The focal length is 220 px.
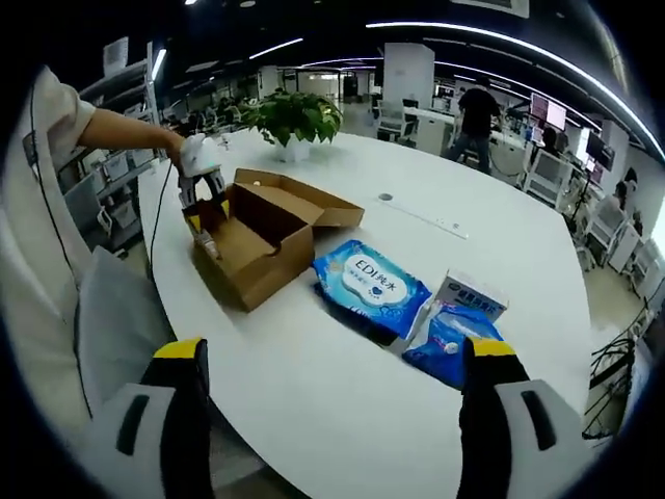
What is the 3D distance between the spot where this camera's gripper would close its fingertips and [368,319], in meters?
0.166

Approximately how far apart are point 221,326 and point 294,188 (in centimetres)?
40.7

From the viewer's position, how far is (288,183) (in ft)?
1.953

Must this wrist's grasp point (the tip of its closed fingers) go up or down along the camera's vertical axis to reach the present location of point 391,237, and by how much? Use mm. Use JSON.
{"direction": "up", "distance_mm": 73}

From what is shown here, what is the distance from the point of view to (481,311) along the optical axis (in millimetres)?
271

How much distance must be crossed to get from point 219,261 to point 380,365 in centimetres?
36.0

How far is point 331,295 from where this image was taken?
0.316 m

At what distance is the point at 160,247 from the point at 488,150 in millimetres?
3109

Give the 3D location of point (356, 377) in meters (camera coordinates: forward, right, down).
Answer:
(0.248, 0.031, 0.174)

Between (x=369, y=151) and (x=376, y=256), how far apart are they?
0.740 metres

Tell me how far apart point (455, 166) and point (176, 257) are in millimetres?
1091

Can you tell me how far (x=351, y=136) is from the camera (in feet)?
3.856

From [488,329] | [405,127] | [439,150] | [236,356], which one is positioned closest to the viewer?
[488,329]

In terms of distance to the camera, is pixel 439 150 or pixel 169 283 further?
pixel 439 150

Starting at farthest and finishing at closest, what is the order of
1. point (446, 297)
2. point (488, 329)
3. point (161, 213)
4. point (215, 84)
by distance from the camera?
point (215, 84) → point (161, 213) → point (446, 297) → point (488, 329)

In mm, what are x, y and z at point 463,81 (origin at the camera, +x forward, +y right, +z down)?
(3600, 3298, -4140)

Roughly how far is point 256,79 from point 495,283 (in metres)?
7.338

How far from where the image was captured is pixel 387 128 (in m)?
3.061

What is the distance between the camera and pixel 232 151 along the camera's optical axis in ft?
3.549

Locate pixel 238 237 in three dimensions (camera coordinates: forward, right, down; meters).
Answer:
(0.472, -0.219, -0.018)

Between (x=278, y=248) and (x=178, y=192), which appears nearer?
(x=278, y=248)

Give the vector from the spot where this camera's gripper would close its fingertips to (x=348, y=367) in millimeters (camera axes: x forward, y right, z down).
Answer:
(133, 9, 108)

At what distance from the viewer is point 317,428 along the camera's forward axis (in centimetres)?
19.5

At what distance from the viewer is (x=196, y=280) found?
37.7 centimetres

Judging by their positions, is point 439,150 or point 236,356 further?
point 439,150

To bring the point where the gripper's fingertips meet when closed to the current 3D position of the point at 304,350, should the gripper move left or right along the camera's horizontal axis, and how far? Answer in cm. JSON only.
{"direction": "left", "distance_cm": 5.1}

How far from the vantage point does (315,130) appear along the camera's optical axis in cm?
74.1
